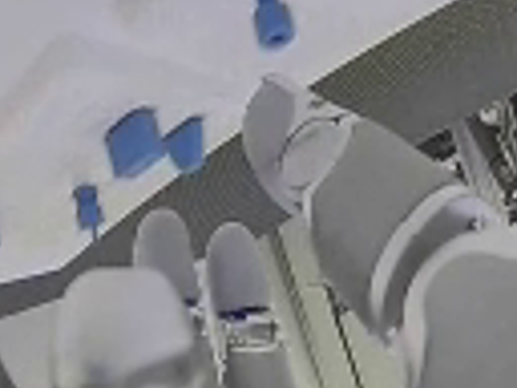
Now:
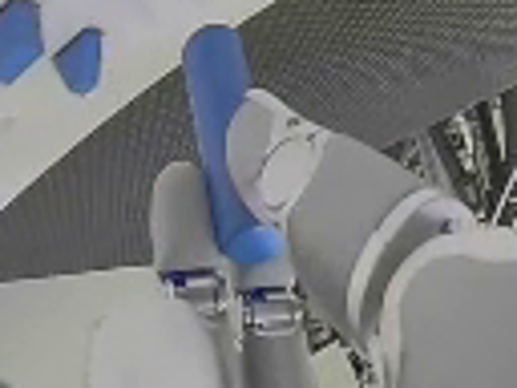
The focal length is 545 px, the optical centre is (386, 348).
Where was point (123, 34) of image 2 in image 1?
[220, 116]
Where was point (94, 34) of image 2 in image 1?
[197, 120]
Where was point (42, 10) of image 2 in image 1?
[157, 113]
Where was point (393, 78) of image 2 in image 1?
[441, 92]
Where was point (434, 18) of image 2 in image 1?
[482, 47]
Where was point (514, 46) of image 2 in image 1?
out of view
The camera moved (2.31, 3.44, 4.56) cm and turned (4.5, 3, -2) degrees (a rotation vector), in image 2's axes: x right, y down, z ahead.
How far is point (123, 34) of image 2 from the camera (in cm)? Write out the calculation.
Match in image 1: (220, 116)
Lens distortion: too large to triangulate
Depth ≈ 20.8 cm
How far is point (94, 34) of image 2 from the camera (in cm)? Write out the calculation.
Match in image 1: (197, 120)
Lens distortion: too large to triangulate
Depth ≈ 19.2 cm
